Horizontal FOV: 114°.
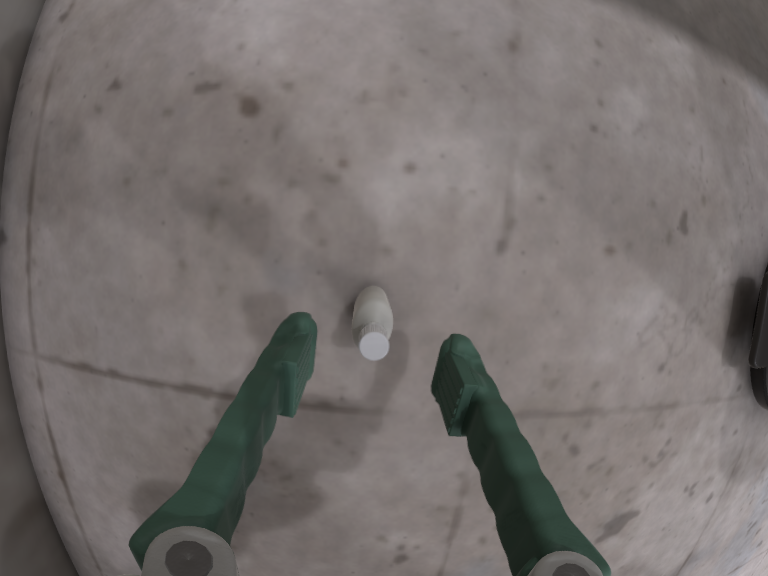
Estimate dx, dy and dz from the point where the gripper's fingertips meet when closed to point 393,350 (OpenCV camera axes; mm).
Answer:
(10, 12, 91)

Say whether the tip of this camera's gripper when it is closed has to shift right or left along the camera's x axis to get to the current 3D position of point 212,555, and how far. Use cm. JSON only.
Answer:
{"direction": "left", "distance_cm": 2.8}

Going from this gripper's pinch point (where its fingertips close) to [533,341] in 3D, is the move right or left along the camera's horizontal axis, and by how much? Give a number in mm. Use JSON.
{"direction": "right", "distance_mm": 115}

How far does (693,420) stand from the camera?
0.29 meters

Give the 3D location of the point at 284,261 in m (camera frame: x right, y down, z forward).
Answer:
(-0.067, -0.018, 0.253)

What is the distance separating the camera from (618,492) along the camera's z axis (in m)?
0.30

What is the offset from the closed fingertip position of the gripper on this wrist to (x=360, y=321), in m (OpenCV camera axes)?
(-0.009, -0.014, 0.026)

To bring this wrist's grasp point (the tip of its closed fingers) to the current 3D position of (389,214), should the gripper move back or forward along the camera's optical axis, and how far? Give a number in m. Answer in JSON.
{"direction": "forward", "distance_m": 0.078}

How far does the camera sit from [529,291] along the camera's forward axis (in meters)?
0.26

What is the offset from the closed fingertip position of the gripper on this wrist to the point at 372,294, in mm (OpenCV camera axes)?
(-3, -28, 45)

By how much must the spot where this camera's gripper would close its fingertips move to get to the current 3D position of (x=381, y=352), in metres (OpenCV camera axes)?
(0.002, -0.003, -0.002)

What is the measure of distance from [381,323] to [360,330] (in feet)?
0.04

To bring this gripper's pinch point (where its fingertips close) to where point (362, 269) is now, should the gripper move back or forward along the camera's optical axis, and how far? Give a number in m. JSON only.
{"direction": "forward", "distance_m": 0.082}

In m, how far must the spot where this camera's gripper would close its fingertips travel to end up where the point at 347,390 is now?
0.10

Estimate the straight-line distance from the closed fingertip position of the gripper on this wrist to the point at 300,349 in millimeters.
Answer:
43

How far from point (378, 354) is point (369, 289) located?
75 millimetres

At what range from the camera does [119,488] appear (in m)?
0.27

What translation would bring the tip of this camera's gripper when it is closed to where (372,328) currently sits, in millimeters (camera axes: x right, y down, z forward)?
(-2, -13, 3)

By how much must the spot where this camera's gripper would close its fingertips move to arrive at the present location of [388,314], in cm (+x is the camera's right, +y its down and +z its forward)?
(0.6, -1.8, 3.0)

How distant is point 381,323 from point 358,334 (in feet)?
0.05
